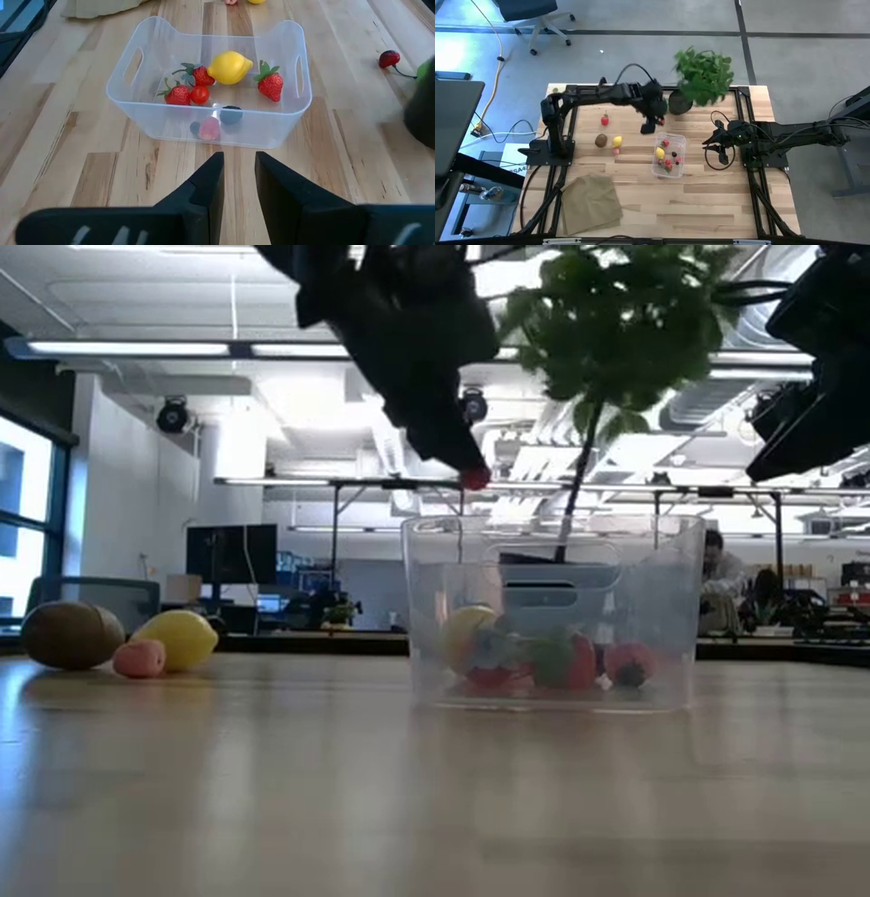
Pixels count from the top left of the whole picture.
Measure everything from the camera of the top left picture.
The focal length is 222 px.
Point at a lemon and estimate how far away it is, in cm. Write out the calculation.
Location: (230, 68)
Edge pixels: (219, 82), (239, 53)
Apparent size = √((239 − 219)² + (82 − 53)²) = 35 px
Physical size ≈ 4.4 cm
Depth = focal length × physical size / apparent size = 222 × 4.4 / 35 = 27.9 cm
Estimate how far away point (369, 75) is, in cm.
32.1
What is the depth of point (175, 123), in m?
0.23
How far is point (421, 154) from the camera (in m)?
0.25
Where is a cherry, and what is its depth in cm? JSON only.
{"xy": [388, 59], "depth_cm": 31.6}
